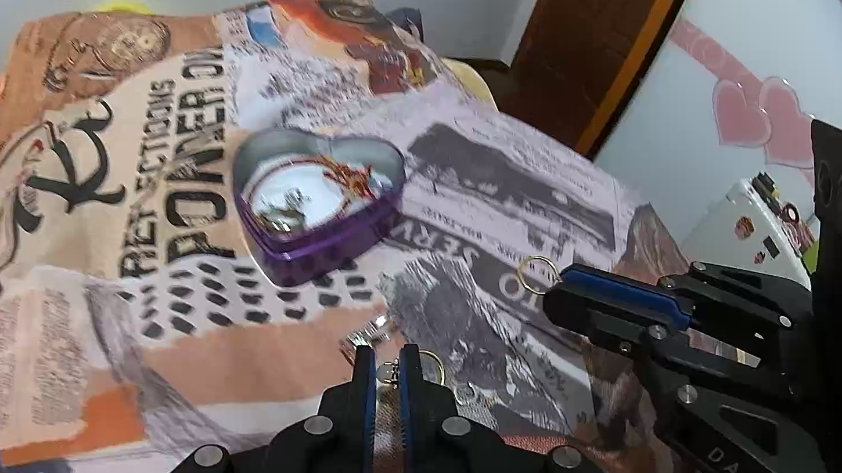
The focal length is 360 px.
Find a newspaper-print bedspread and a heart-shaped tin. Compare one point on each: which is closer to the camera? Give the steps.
Newspaper-print bedspread: pixel (122, 328), depth ≈ 12.5 cm
Heart-shaped tin: pixel (316, 200), depth ≈ 18.6 cm
Comparison: 12.5 < 18.6
Answer: newspaper-print bedspread
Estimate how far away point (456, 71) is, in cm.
50.4
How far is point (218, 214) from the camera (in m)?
0.199
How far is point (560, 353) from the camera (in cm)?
16.8
